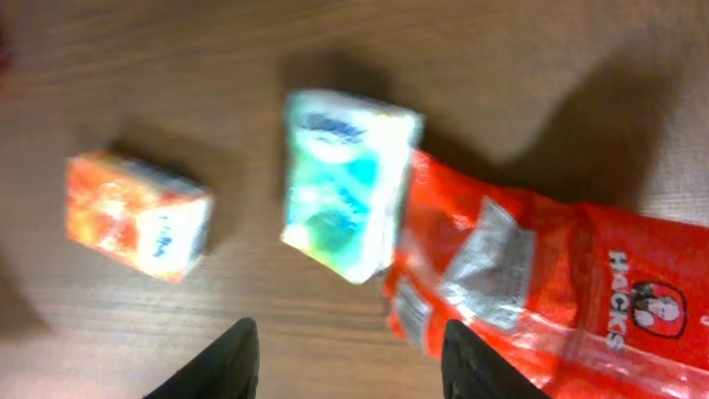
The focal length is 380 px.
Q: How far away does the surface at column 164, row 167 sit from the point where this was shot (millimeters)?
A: 227 mm
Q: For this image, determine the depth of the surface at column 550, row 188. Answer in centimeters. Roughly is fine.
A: 18 cm
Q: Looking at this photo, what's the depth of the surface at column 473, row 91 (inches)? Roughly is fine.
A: 7 in
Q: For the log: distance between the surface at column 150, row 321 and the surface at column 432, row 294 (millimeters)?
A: 217 mm
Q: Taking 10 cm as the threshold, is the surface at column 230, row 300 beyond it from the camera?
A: yes
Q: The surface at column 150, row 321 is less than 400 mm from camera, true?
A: yes
